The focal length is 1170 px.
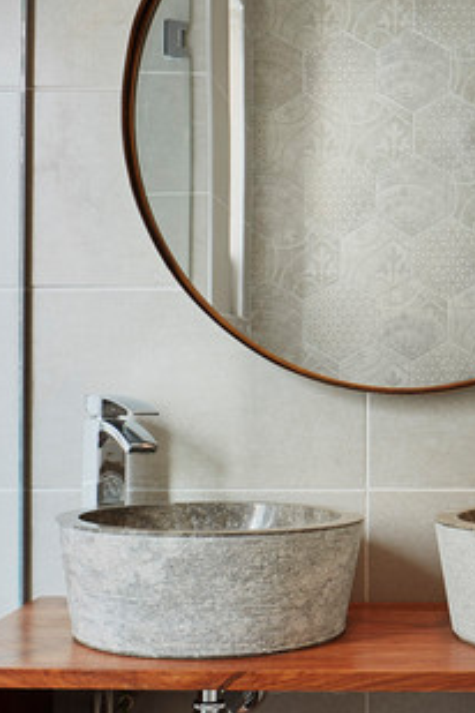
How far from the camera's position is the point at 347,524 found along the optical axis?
143cm

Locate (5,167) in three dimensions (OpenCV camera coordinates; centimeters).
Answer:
(-34, -28, 177)

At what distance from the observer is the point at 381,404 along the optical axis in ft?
5.87

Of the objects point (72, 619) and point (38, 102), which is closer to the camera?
point (72, 619)

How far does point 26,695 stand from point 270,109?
942 mm

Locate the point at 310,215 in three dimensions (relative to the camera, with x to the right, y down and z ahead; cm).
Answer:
(11, -21, 179)

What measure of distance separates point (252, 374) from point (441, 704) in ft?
1.90

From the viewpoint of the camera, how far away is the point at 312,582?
4.61 ft

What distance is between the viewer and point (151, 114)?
1.82 m

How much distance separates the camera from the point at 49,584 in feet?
6.02

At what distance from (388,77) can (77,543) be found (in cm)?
86

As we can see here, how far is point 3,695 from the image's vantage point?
160cm

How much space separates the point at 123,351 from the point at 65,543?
18.4 inches

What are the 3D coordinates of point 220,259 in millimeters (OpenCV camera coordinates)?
(-25, -147, 1800)

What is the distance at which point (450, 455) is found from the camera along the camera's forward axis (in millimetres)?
1772

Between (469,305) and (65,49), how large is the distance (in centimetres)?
74

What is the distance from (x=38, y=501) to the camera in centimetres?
184

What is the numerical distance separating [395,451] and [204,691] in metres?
0.51

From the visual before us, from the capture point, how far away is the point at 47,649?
1.44 metres

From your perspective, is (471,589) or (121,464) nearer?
(471,589)

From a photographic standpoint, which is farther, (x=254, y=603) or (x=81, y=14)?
(x=81, y=14)
